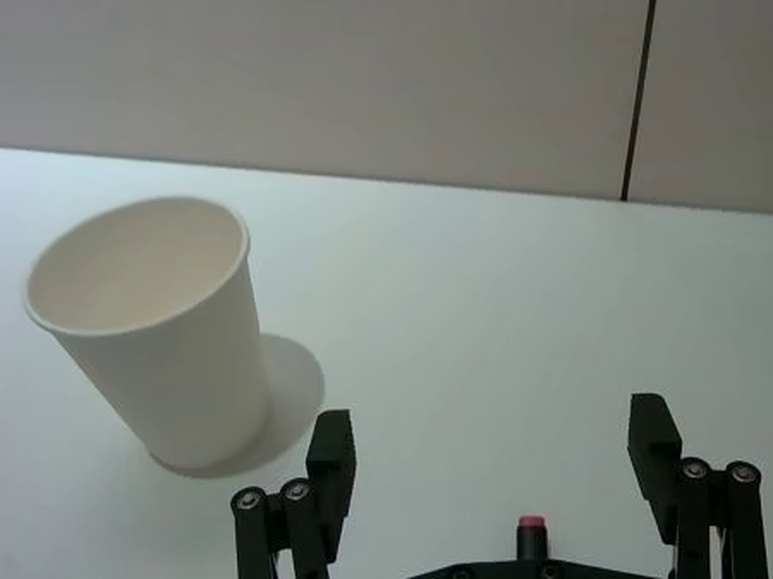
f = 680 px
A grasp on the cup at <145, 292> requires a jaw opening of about 8 centimeters.
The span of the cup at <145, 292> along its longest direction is 12 centimeters.
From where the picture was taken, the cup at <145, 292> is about 32 centimeters away.
